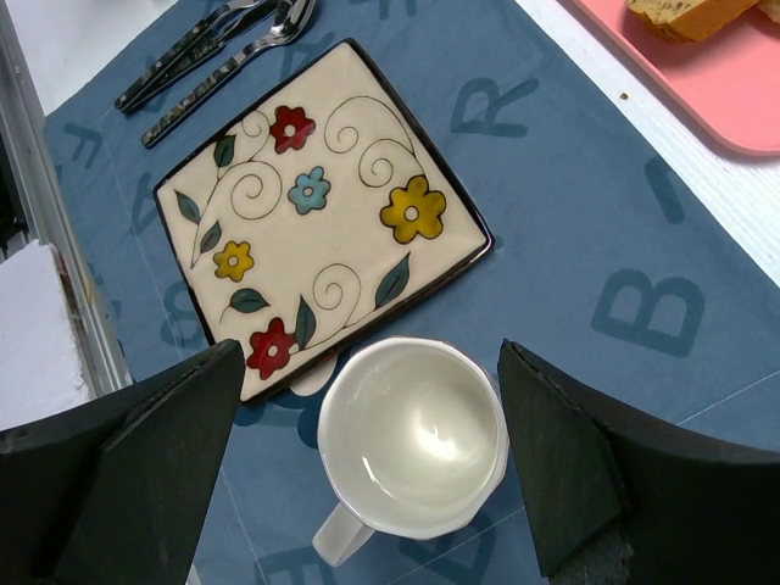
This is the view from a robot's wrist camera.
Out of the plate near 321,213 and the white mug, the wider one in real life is the plate.
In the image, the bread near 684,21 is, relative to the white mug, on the right.
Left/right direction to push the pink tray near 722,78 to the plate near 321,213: left.
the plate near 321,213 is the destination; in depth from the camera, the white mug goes farther
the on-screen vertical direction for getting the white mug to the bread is up
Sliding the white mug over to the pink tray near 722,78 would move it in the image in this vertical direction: up.
